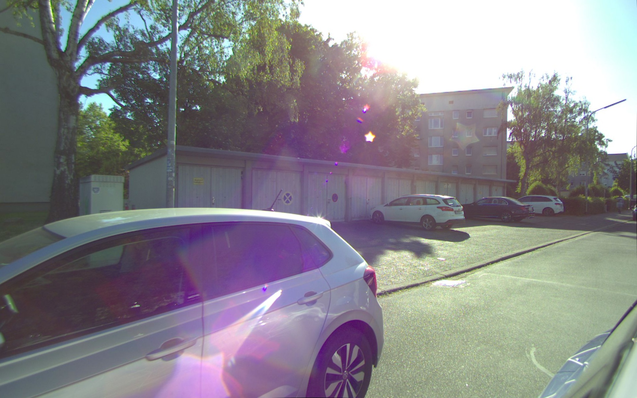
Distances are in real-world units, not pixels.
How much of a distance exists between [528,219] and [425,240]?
42.4 feet

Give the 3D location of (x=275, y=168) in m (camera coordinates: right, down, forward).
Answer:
(-1.59, -1.08, 13.66)

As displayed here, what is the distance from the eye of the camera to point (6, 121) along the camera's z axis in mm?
16448

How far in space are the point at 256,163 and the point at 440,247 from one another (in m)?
7.34

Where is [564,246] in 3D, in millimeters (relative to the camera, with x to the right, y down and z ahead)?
(7788, 1548, 10248)

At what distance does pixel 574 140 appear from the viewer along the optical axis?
2689 centimetres

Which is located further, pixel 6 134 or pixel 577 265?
pixel 6 134

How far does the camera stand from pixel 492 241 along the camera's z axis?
11.1 meters

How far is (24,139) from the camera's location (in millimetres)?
17194

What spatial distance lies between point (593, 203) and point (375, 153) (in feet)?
63.0

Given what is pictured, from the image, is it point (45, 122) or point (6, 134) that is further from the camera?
point (45, 122)

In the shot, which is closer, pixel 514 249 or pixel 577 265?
pixel 577 265

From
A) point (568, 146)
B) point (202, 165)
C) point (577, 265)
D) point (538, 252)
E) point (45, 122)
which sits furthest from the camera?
point (45, 122)

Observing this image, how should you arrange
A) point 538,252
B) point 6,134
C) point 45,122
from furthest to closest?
point 45,122
point 6,134
point 538,252

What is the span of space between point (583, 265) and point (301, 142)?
65.3 ft

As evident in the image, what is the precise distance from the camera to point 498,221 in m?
18.7

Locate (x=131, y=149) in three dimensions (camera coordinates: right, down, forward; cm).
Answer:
(-3004, -731, 5407)

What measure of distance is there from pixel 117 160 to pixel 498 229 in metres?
42.2

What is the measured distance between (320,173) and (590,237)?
1075cm

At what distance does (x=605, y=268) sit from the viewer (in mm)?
7062

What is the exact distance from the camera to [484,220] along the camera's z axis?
64.0ft

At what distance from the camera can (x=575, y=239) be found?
11.8m

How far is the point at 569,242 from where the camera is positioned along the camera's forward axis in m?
11.1
